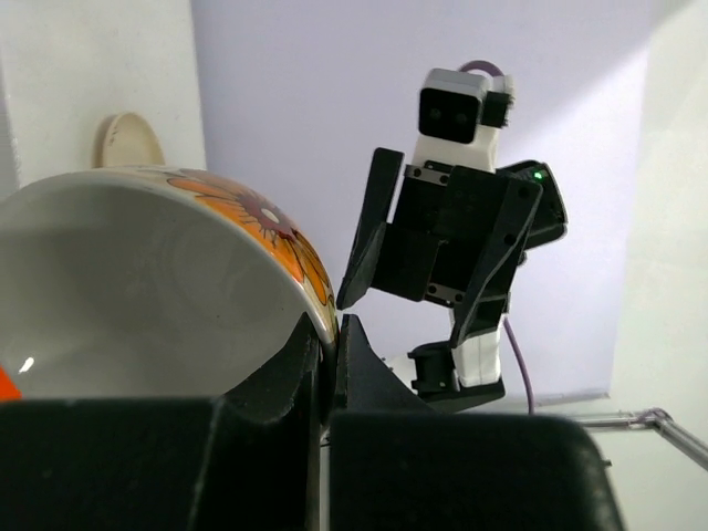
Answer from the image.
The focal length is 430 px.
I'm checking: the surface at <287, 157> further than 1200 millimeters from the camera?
Nope
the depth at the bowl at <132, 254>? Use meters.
0.166 meters
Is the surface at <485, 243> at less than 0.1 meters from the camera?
Nope
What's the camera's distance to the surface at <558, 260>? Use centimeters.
91.5 centimeters
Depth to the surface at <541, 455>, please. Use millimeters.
31 millimeters
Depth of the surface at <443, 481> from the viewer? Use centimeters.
3.0 centimeters
